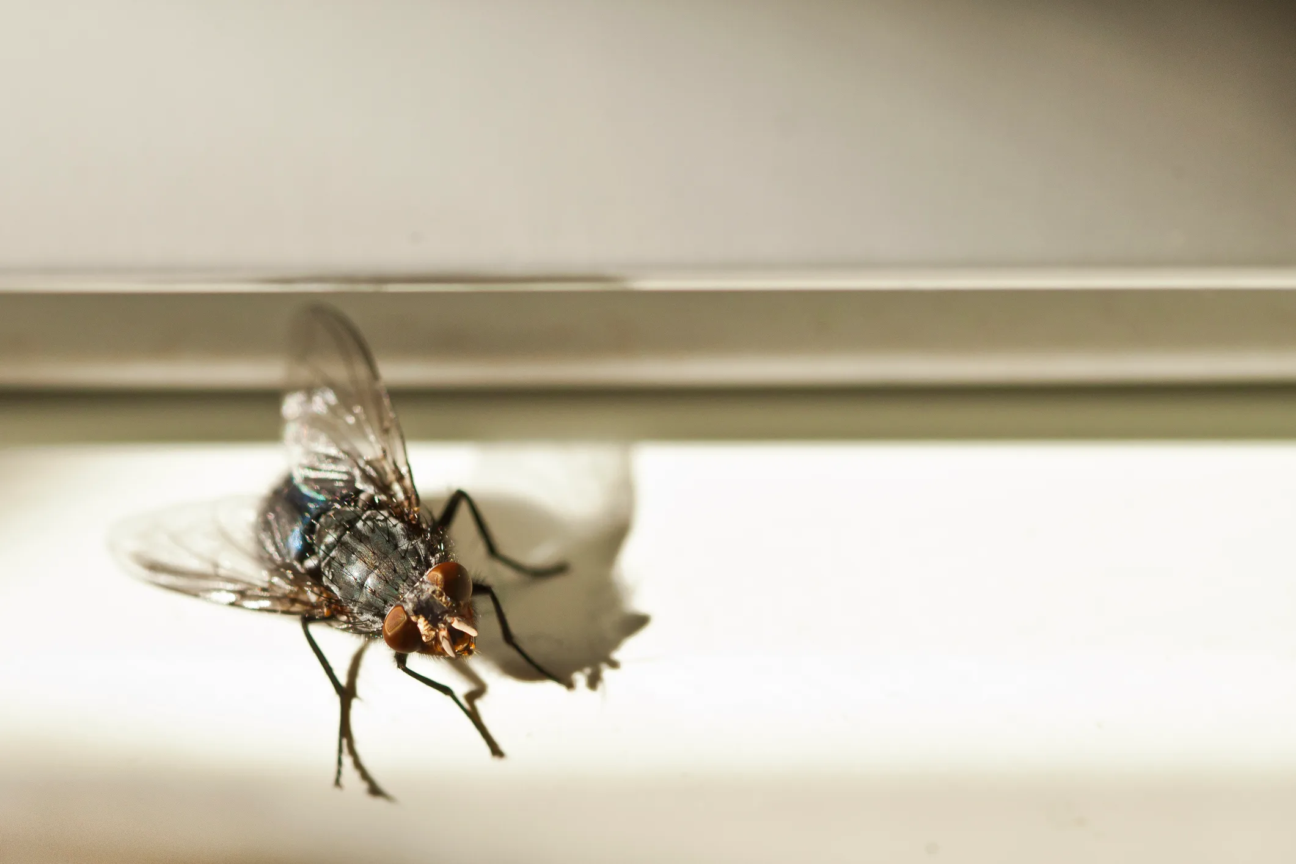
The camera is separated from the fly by 26 mm.
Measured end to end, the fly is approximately 13 mm.
